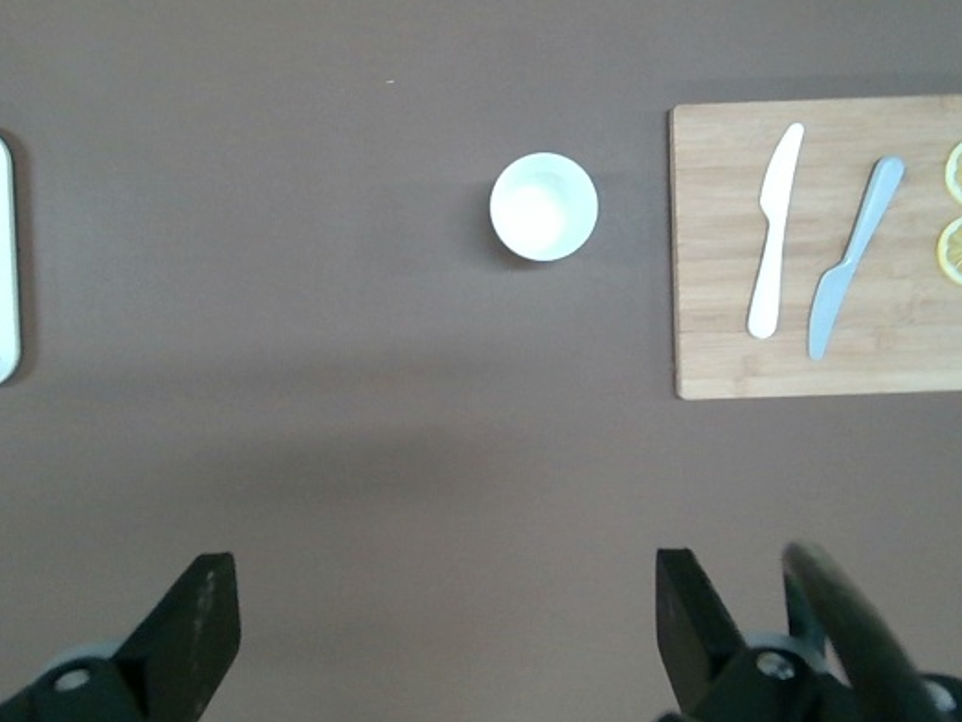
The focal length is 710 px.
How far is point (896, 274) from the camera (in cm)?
57.2
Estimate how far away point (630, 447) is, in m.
0.59
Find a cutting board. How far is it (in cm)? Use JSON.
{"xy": [915, 331], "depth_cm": 57.4}
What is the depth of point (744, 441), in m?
0.59
